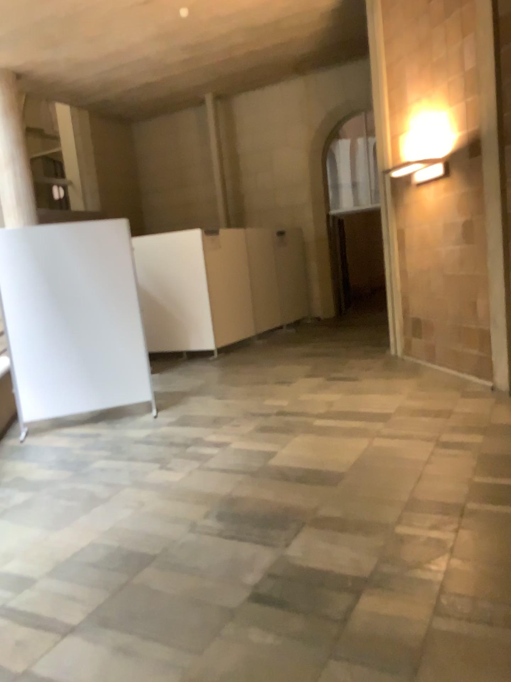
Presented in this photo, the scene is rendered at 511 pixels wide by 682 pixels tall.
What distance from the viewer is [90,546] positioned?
2.99 meters

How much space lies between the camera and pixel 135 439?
4758 mm

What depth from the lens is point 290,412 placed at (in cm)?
495

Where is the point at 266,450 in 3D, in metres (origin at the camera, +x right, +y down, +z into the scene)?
(0.07, 0.83, 4.17)

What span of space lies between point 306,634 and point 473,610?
0.67 metres

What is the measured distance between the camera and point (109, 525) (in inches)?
127

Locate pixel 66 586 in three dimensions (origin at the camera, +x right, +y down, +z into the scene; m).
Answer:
(-0.90, 1.17, 2.63)

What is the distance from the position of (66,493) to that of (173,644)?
1.89m

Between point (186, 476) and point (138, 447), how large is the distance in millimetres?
870

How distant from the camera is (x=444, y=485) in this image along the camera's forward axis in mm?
3303

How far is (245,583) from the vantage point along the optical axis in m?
2.51

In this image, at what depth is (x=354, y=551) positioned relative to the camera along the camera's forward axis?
2686 millimetres

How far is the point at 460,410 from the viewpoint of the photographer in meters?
4.57

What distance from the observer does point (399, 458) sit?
3781mm

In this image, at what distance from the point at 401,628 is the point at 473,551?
0.65 meters

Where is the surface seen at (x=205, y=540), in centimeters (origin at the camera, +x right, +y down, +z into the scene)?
(-27, 106, 293)
